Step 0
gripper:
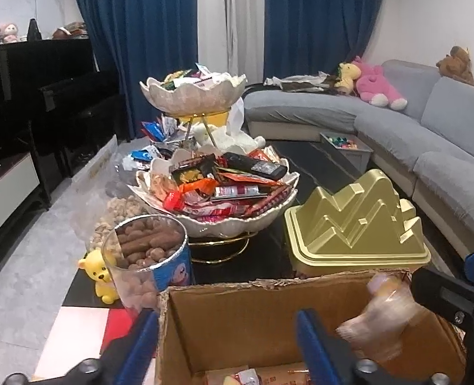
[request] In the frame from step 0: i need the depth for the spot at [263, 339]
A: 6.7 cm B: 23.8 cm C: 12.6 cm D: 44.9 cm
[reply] B
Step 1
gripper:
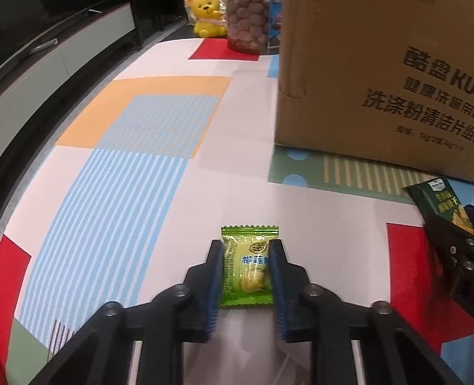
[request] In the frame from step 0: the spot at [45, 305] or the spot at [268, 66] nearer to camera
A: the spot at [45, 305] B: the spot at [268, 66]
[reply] A
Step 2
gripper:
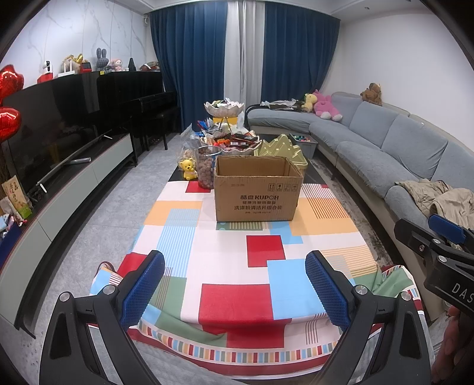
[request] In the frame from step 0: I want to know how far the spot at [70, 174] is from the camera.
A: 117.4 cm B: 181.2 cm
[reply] B
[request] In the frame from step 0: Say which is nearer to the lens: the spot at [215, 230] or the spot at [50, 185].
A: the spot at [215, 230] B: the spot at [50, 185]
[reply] A
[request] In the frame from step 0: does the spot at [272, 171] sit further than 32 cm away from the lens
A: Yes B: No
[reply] A
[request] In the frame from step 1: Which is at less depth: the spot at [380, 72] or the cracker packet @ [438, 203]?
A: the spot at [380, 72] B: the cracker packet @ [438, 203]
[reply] A
